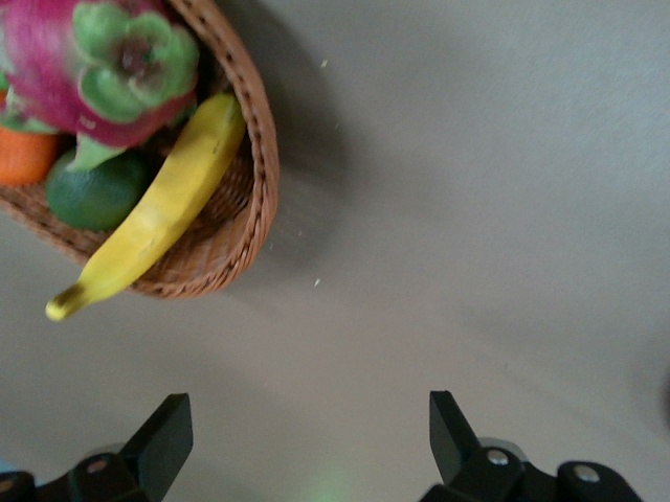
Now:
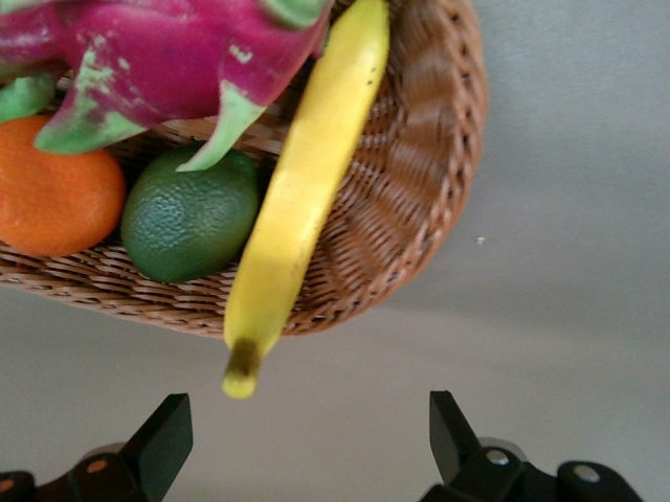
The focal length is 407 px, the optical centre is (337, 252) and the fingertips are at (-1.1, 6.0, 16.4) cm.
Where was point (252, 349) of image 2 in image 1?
[79, 292]
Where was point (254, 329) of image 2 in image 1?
[91, 281]
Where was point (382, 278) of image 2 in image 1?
[200, 280]
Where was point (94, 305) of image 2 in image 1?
[24, 224]
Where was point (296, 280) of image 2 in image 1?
[140, 261]
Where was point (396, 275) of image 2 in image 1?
[210, 282]
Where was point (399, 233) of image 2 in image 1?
[226, 255]
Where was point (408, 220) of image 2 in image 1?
[230, 248]
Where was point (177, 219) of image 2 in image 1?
[73, 191]
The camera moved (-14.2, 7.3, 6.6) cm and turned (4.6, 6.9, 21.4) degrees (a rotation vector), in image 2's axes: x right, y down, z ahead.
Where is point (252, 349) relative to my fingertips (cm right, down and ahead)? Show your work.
Same point in image 1: (79, 292)
Lens distortion: small
Corrected for the turn = (79, 292) rotated by (-4.6, -6.9, -21.4) degrees = (42, 441)
Disparity in x = 42 - 252 = -210 px
Pixels from centre = 42 - 337 = -295 px
Depth = (focal length * move right - pixels from centre * move ahead) / disparity = (407 * (-14.2) - (-295) * 6.6) / (-210) = (-5779.4 - (-1947)) / (-210) = -3832.4 / (-210) = 18.2 cm
Right of the camera = (x - centre x) * depth / focal length = (252 - 337) * 18.2 / 407 = -3.8 cm
Down from the camera = (y - centre y) * depth / focal length = (349 - 252) * 18.2 / 407 = 4.3 cm
Offset = (right, down, depth) - fingertips = (-3.8, 4.3, 18.2) - (-1.1, 6.0, 16.4) = (-2.7, -1.7, 1.8) cm
Is that point where the fingertips would close? no
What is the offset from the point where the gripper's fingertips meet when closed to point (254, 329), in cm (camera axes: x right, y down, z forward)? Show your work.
Same point in image 1: (91, 281)
Lens distortion: small
Corrected for the turn = (91, 281) rotated by (-4.6, -6.9, -21.4) degrees = (52, 424)
Disparity in x = 52 - 254 = -202 px
Pixels from centre = 52 - 337 = -285 px
Depth = (focal length * move right - pixels from centre * move ahead) / disparity = (407 * (-14.2) - (-285) * 6.6) / (-202) = (-5779.4 - (-1881)) / (-202) = -3898.4 / (-202) = 19.3 cm
Right of the camera = (x - centre x) * depth / focal length = (254 - 337) * 19.3 / 407 = -3.9 cm
Down from the camera = (y - centre y) * depth / focal length = (329 - 252) * 19.3 / 407 = 3.7 cm
Offset = (right, down, depth) - fingertips = (-3.9, 3.7, 19.3) - (-1.1, 6.0, 16.4) = (-2.8, -2.3, 2.9) cm
Is that point where the fingertips would close? no
